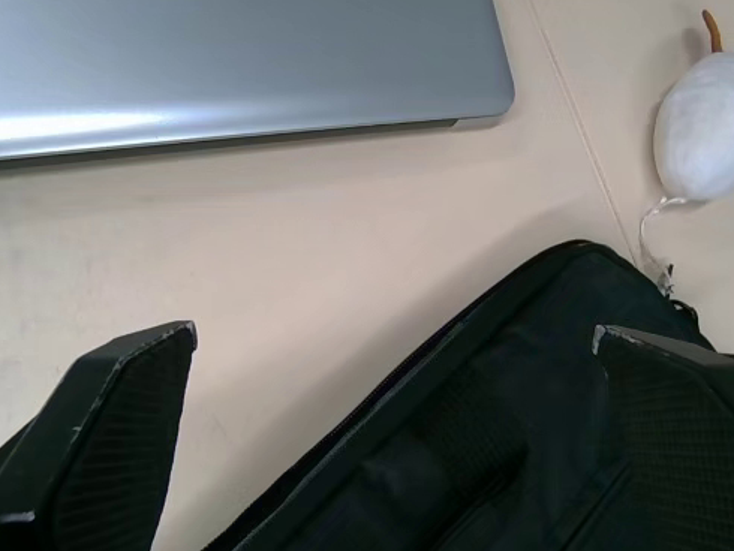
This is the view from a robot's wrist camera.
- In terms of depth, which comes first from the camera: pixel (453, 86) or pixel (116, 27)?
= pixel (116, 27)
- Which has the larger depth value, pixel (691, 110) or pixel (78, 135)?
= pixel (691, 110)
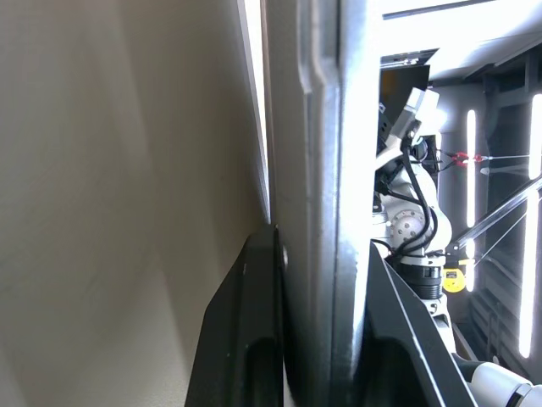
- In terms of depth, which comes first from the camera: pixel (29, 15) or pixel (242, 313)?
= pixel (242, 313)
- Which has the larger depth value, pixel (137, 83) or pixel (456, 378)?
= pixel (137, 83)
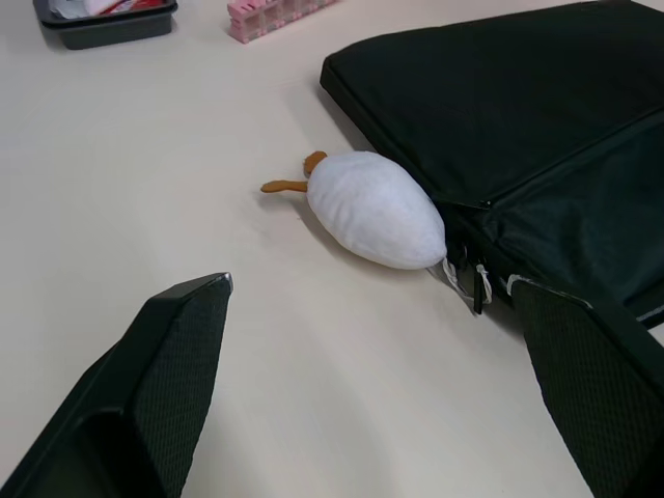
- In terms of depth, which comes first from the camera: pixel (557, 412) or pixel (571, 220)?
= pixel (557, 412)
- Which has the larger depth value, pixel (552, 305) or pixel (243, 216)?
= pixel (243, 216)
